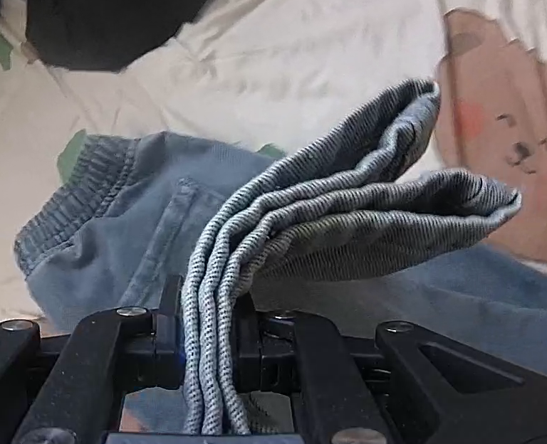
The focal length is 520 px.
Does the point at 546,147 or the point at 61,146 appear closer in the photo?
the point at 546,147

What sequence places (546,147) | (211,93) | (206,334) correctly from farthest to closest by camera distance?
(211,93)
(546,147)
(206,334)

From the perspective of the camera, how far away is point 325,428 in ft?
0.208

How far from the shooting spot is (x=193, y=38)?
0.497 m

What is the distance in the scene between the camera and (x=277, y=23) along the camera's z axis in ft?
1.607

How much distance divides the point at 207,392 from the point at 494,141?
1.293 feet

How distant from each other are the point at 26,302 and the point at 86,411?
1.551ft

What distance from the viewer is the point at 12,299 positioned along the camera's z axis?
488 mm

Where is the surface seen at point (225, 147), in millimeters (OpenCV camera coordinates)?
(-39, -60, 433)

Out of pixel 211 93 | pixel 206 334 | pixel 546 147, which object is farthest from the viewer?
pixel 211 93

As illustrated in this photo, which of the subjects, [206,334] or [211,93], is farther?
[211,93]

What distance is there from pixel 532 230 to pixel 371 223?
0.340m

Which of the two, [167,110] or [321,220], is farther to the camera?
[167,110]

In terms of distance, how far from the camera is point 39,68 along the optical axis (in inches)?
21.18

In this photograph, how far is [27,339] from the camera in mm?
84

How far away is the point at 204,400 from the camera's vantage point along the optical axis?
0.095 meters

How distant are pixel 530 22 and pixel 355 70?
179mm

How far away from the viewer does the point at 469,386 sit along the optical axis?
0.080m

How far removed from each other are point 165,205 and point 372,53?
22.7 cm

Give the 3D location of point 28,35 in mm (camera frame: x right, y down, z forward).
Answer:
(-276, -211, 540)

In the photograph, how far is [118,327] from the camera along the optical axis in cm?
9.9

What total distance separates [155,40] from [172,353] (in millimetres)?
457

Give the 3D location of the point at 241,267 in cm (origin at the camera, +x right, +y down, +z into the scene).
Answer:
(-0.6, 0.9, 10.6)
